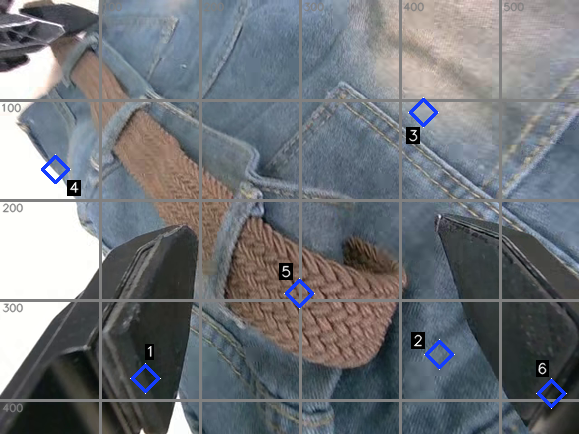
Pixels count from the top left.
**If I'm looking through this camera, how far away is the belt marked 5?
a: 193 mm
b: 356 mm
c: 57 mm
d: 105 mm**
d

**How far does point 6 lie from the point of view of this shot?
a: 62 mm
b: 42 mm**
a

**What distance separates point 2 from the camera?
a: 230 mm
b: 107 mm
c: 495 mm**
b

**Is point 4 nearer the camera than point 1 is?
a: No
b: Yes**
a

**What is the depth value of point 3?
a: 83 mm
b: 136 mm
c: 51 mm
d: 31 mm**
b

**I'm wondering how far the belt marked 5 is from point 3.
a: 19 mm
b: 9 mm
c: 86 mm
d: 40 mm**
c

